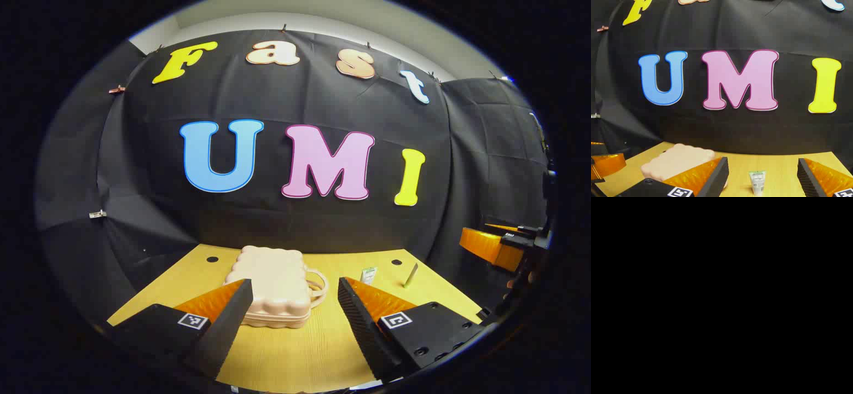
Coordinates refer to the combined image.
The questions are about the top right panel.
Report the depth value at the tube near 757,182. (Unit: centimetres)
39.2cm.
Which is nearer in depth, the suitcase near 678,161 or pixel 697,139?
The suitcase near 678,161.
What's the distance from my viewpoint to pixel 852,36 in centimetres?
47.2cm.
Give me the range from the camera to pixel 832,136. (Unit: centimetres)
59.1cm.
Check: pixel 769,93 nearer than 80cm to camera? Write 1 for yes and 0 for no.
1
In this picture, how far from the camera is pixel 735,184 in centimetres?
51.2cm.
please estimate depth for pixel 748,99
(Unit: centimetres)
65.8cm.
Can you tell how far pixel 841,113 is from the camera in centimetres?
55.5cm.
